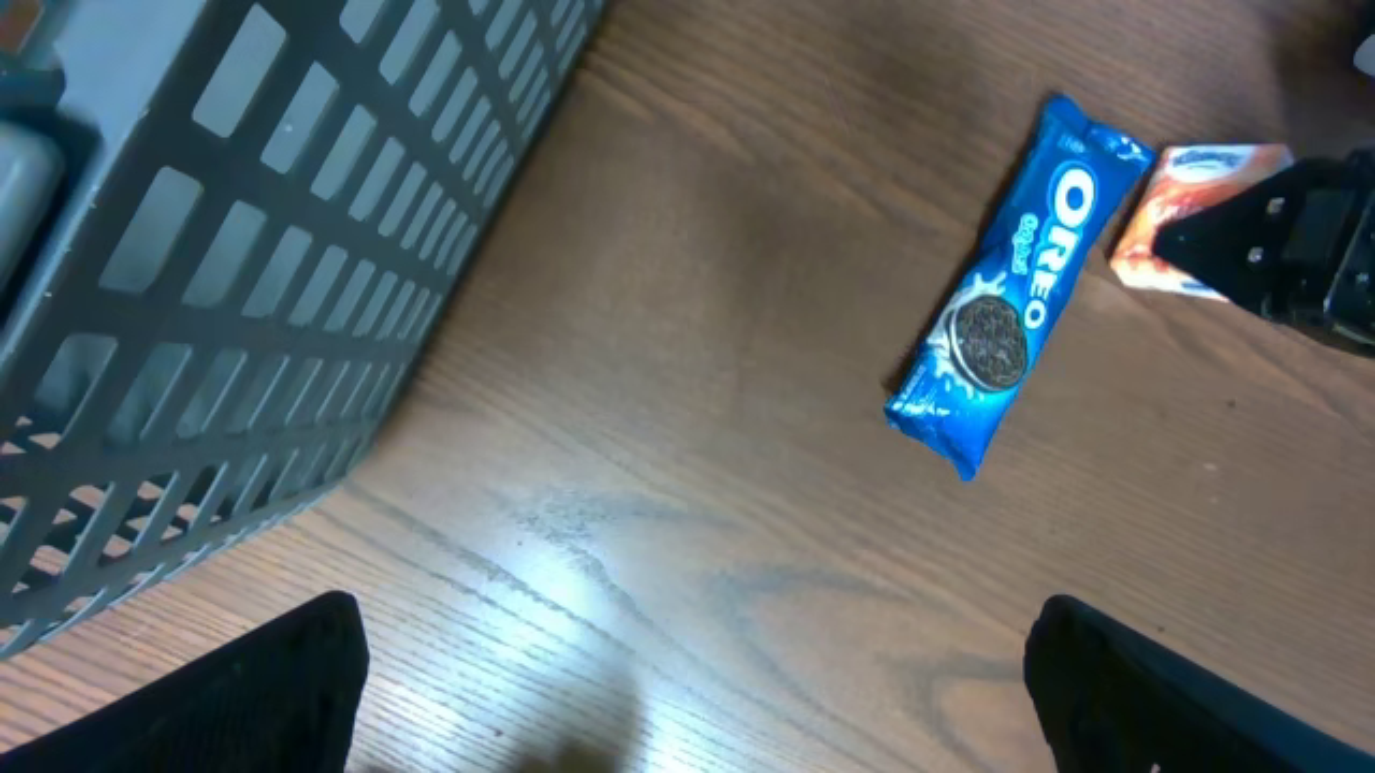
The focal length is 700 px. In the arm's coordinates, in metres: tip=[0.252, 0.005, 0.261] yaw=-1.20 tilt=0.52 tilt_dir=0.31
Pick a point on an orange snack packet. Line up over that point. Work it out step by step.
Orange snack packet: pixel (1206, 172)
Where the gripper would land: (671, 486)
Error right in the picture ~ 0.254 m
Error up in the picture ~ 0.154 m
Picture right, in the arm's axes = (cos(yaw), sin(yaw)) = (cos(-1.20), sin(-1.20)) = (0.362, -0.932)
Picture up, in the arm's axes = (-sin(yaw), cos(yaw)) = (0.932, 0.362)
Move = error right * picture right + error up * picture up = 0.254 * (0.362, -0.932) + 0.154 * (0.932, 0.362) = (0.235, -0.181) m
Target = tip + move = (0.252, 0.005) + (0.235, -0.181) = (0.487, -0.176) m
Length of the move = sqrt(0.235**2 + (-0.181)**2) = 0.297 m
Lined up before the move (within 0.02 m)? 0.297 >= 0.02, so no
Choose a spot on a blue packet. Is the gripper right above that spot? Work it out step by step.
Blue packet: pixel (1086, 162)
Where the gripper would land: (671, 486)
Error right in the picture ~ 0.210 m
Error up in the picture ~ 0.168 m
Picture right, in the arm's axes = (cos(yaw), sin(yaw)) = (cos(-1.20), sin(-1.20)) = (0.362, -0.932)
Picture up, in the arm's axes = (-sin(yaw), cos(yaw)) = (0.932, 0.362)
Move = error right * picture right + error up * picture up = 0.210 * (0.362, -0.932) + 0.168 * (0.932, 0.362) = (0.233, -0.135) m
Target = tip + move = (0.252, 0.005) + (0.233, -0.135) = (0.485, -0.130) m
Length of the move = sqrt(0.233**2 + (-0.135)**2) = 0.269 m
Lined up (within 0.02 m)? 0.269 >= 0.02, so no
